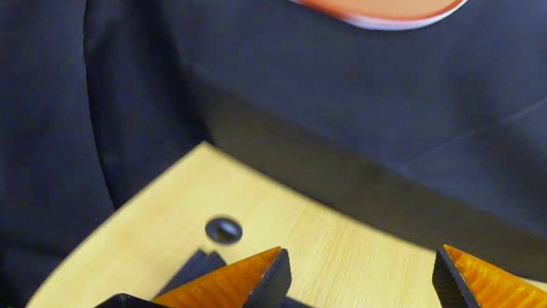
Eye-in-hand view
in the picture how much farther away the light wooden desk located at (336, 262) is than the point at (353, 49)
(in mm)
114 mm
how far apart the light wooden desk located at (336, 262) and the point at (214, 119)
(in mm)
339 mm
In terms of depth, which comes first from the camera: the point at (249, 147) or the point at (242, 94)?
the point at (242, 94)
